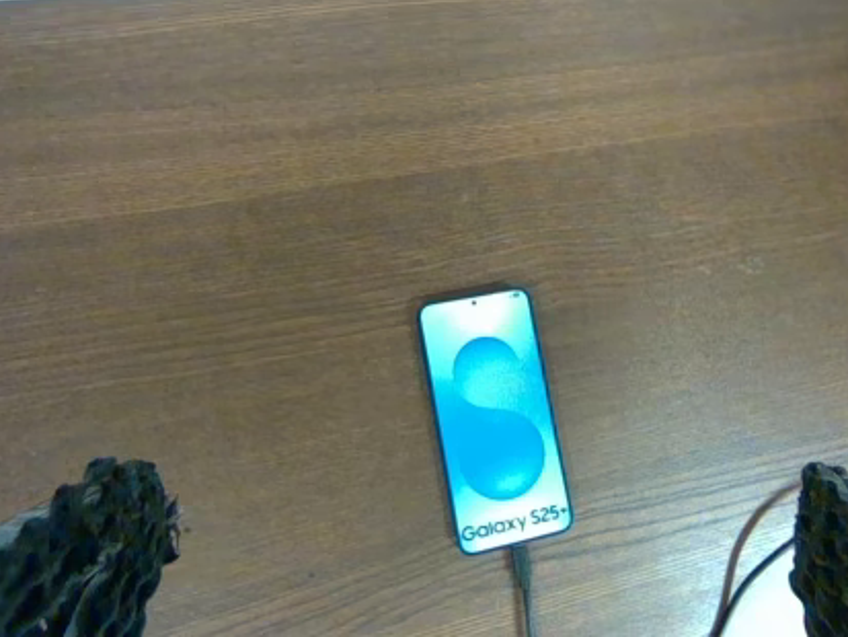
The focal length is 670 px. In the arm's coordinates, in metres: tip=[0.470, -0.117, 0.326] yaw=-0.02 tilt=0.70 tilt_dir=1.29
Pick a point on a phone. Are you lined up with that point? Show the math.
Phone: pixel (493, 420)
Where the gripper would land, going straight down: (376, 437)
Error right in the picture ≈ 0.072 m
Error up in the picture ≈ 0.011 m
Picture right, in the arm's axes = (cos(yaw), sin(yaw)) = (cos(-0.02), sin(-0.02)) = (1.000, -0.020)
Picture up, in the arm's axes = (-sin(yaw), cos(yaw)) = (0.020, 1.000)
Move = error right × picture right + error up × picture up = 0.072 × (1.000, -0.020) + 0.011 × (0.020, 1.000) = (0.072, 0.010) m
Goal = tip + move = (0.470, -0.117) + (0.072, 0.010) = (0.542, -0.107) m
Length of the move = √(0.072² + 0.010²) = 0.073 m
Lined up (within 0.02 m)? 0.073 ≥ 0.02, so no
